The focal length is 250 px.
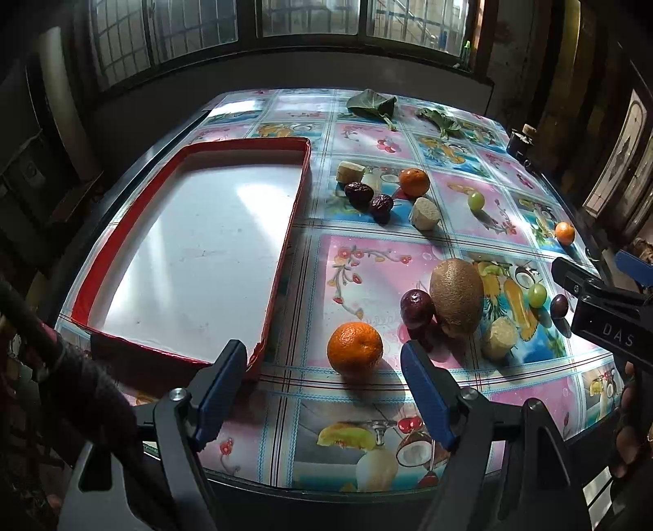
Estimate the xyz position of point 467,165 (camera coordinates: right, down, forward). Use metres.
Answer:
(0.243, -0.187, 0.345)

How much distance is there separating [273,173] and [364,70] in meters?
1.163

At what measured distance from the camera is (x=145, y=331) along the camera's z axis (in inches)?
6.73

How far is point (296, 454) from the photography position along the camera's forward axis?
0.421 feet

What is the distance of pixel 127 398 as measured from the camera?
13.7cm

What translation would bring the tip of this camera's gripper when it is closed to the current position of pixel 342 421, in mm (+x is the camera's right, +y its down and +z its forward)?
(12, 58, 12)

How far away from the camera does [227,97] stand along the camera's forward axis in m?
0.514

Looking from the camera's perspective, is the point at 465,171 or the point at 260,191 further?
the point at 465,171

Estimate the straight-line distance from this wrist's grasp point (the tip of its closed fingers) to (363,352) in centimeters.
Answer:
2.8

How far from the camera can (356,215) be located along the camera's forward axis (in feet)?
0.840

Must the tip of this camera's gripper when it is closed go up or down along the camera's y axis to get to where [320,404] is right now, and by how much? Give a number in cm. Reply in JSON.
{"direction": "down", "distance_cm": 4.9}

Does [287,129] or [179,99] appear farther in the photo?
[179,99]

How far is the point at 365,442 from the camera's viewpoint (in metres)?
0.133

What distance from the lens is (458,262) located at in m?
0.174

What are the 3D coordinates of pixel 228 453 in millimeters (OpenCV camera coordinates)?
(-62, 115, 125)

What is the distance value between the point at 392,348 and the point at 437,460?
9.2cm

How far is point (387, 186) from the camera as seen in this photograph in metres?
0.289

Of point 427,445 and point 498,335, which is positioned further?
point 498,335

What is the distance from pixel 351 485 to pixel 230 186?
31.9 cm

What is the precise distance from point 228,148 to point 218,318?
0.848ft

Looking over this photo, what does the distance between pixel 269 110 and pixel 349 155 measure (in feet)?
0.909

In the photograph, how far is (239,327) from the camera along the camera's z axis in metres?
0.179

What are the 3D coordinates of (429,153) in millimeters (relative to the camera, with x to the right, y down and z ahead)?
(174, -202, 353)

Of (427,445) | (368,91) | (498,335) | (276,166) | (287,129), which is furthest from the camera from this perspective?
(368,91)

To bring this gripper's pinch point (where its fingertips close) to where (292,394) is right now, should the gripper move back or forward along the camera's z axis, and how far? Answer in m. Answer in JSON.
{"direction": "forward", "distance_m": 0.024}

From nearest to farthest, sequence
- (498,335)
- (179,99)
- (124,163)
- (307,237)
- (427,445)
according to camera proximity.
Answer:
(427,445) < (498,335) < (307,237) < (179,99) < (124,163)

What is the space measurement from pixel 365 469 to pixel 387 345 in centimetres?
9.1
